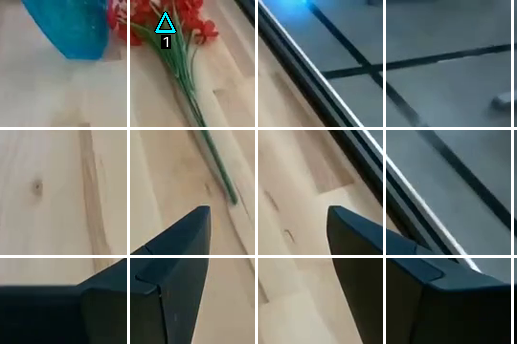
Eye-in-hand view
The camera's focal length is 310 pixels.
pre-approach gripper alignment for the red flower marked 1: Left 112 millimetres, up 90 millimetres
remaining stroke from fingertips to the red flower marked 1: 326 millimetres
